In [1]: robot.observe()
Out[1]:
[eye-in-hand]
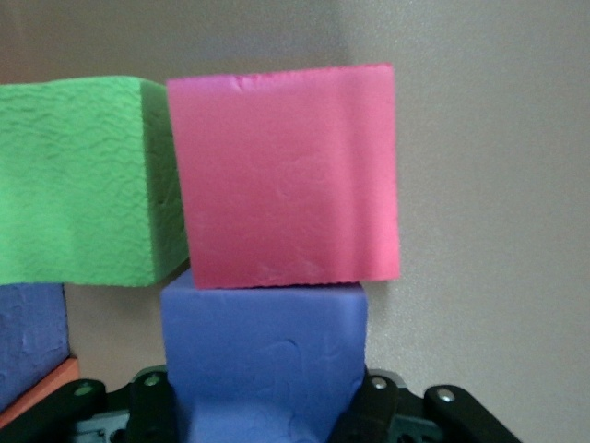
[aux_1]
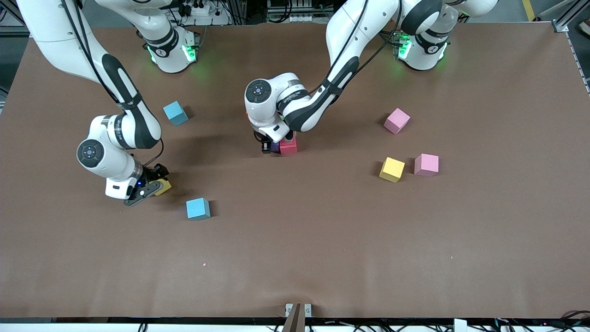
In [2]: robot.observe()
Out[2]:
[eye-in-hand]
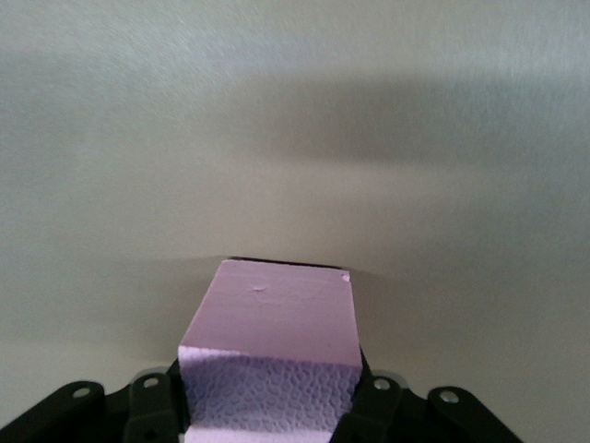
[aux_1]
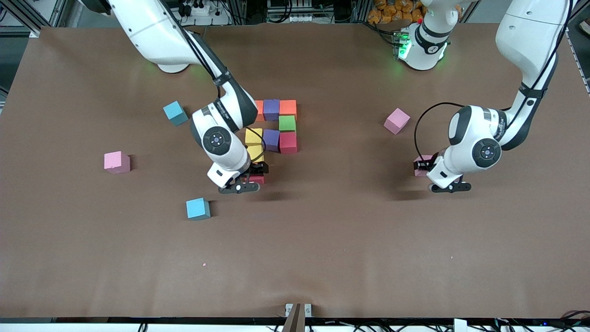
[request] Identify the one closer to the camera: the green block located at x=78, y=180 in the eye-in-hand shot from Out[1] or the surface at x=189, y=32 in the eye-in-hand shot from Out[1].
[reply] The green block located at x=78, y=180 in the eye-in-hand shot from Out[1]
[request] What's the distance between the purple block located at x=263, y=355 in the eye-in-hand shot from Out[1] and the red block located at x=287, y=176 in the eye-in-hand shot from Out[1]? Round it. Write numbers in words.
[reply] Five centimetres
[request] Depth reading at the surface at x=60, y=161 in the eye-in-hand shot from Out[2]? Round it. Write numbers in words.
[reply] Sixteen centimetres
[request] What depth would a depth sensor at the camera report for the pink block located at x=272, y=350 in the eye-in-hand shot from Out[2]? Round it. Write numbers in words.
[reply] Twelve centimetres
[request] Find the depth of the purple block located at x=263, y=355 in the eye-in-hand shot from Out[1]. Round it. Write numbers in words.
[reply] Ten centimetres
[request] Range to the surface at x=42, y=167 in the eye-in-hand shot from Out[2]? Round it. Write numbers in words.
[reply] Sixteen centimetres
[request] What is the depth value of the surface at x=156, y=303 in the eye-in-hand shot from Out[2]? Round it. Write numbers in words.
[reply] Nineteen centimetres
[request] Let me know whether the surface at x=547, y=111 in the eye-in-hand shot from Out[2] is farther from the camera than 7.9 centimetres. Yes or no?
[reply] Yes
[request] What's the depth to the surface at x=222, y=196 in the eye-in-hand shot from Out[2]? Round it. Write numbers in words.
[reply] Sixteen centimetres
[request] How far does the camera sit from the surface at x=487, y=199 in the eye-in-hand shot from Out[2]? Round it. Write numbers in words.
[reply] Sixteen centimetres
